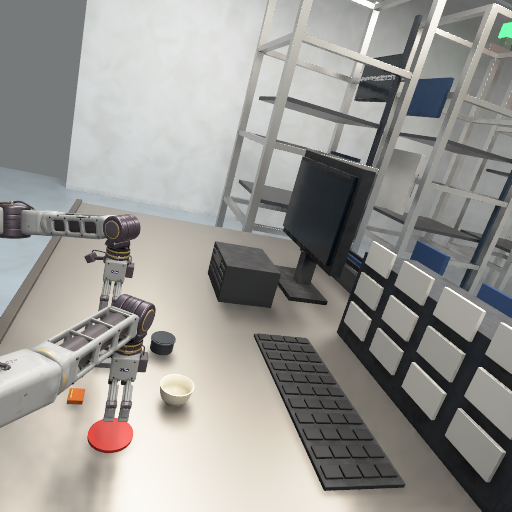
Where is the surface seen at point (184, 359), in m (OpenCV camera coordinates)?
(-0.238, 0.344, 1.339)

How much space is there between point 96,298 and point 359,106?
612.0 centimetres

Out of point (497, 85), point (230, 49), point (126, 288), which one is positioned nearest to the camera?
point (126, 288)

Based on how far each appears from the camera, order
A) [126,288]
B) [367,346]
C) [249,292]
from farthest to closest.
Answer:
1. [249,292]
2. [126,288]
3. [367,346]

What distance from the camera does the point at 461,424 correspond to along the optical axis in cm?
112.8

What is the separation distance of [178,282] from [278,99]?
1.859 m

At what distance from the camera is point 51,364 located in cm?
58.3

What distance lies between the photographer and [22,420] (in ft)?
3.105

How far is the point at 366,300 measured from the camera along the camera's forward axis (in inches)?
64.36

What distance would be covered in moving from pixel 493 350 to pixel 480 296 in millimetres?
1927

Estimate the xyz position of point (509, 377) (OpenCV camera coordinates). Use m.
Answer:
(0.648, 0.311, 1.030)

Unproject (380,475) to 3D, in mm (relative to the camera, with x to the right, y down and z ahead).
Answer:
(325, 574, 1052)

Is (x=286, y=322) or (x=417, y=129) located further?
(x=417, y=129)

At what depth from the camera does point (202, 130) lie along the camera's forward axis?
20.050 feet

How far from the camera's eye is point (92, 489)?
32.71 inches

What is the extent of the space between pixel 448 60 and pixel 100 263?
702.5cm

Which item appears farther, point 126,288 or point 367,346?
point 126,288

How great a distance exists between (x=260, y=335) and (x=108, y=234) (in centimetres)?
75.5

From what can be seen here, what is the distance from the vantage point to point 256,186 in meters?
3.297

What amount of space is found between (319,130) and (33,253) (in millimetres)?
4697

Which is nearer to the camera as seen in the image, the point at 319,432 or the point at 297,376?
the point at 319,432

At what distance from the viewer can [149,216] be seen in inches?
111.40

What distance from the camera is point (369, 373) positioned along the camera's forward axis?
1.564 meters
